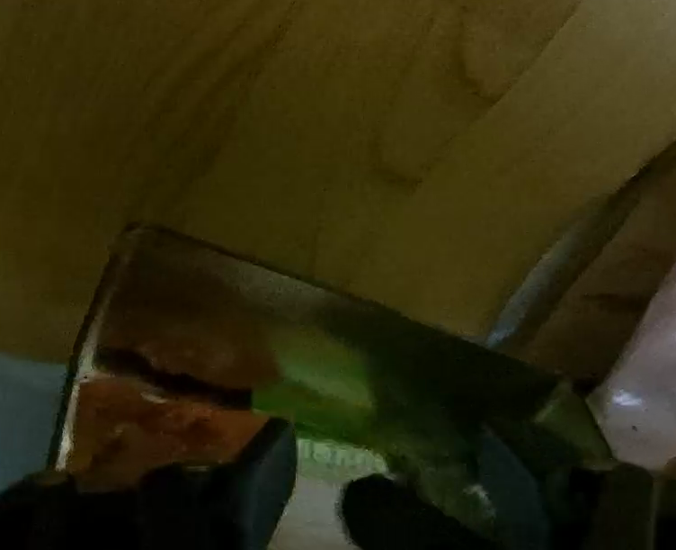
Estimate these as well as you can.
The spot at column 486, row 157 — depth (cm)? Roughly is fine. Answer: The spot at column 486, row 157 is at a depth of 27 centimeters.
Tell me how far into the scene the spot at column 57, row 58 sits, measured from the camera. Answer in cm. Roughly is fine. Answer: Along the camera's viewing axis, the spot at column 57, row 58 is 21 centimeters out.
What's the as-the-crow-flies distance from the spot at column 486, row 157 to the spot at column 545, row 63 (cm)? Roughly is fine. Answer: Going straight from the spot at column 486, row 157 to the spot at column 545, row 63 covers 5 centimeters.
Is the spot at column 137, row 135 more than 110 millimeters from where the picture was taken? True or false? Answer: true
